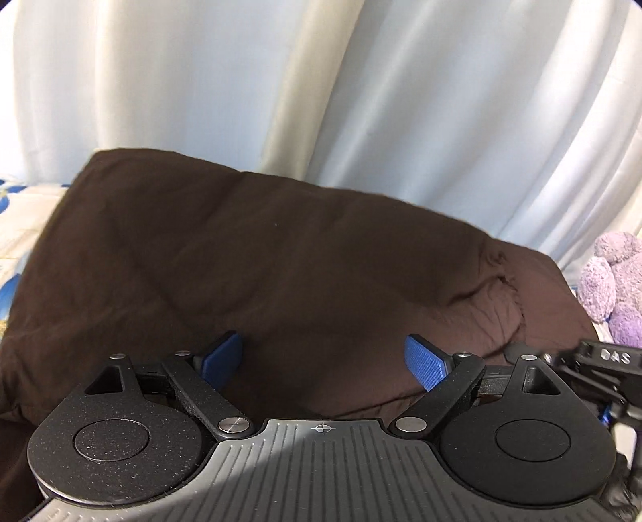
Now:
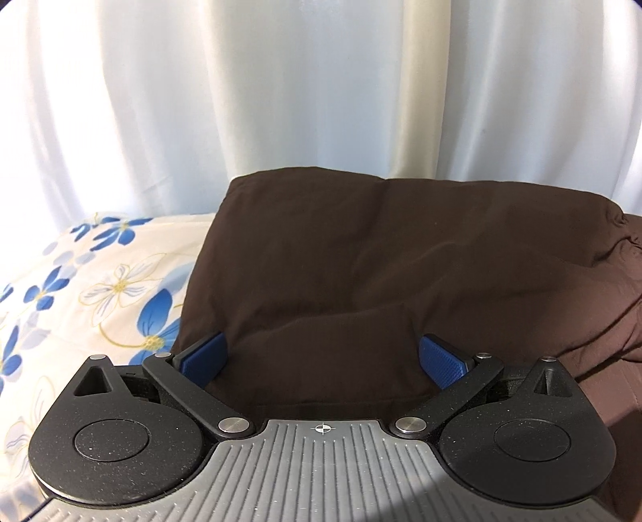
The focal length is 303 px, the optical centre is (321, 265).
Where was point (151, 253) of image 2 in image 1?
[16, 229]
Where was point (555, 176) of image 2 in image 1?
[448, 191]
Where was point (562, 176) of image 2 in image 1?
[456, 192]
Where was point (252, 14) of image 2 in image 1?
out of view
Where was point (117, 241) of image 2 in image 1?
out of view
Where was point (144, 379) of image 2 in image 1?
on the gripper
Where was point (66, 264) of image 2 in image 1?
out of view
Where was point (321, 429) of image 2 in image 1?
on the gripper
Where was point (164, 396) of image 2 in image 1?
on the gripper
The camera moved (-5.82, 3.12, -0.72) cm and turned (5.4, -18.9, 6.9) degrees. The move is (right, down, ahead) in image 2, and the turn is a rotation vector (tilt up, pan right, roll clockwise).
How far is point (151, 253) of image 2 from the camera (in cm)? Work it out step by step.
Match in image 1: (16, 229)
Lens distortion: too large to triangulate
Estimated depth ≈ 29.3 cm
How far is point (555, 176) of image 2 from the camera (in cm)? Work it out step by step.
Match in image 1: (448, 191)
Lens distortion: too large to triangulate
Estimated depth ≈ 31.5 cm
